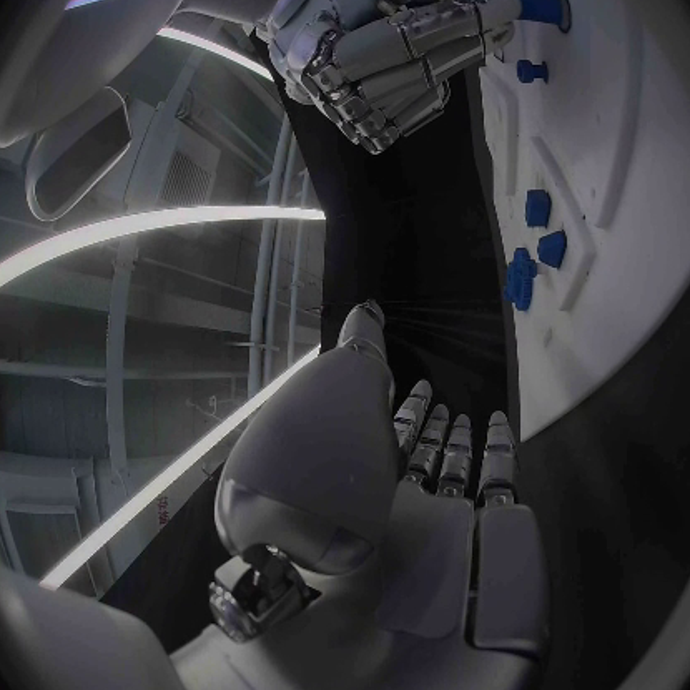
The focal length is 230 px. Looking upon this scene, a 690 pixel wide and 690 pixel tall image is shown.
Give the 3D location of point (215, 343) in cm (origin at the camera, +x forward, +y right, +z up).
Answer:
(211.8, -131.6, 1.1)

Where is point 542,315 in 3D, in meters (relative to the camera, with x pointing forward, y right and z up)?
(0.143, 0.161, 0.019)

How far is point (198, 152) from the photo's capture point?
1679 mm

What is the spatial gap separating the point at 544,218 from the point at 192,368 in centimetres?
246.4

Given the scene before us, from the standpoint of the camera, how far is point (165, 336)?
170.5 cm

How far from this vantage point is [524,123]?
0.121m

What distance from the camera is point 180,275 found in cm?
176.4

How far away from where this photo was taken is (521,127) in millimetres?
130

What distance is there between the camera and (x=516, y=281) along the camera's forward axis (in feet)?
0.596

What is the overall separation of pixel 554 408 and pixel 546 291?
72mm

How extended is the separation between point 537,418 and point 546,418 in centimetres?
2.0

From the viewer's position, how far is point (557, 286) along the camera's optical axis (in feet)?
0.338

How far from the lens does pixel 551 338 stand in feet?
0.424

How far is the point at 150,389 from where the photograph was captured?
1.654 metres

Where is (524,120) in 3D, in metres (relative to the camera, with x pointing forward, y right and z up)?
(0.118, 0.149, 0.151)

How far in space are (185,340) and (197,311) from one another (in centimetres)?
24.1
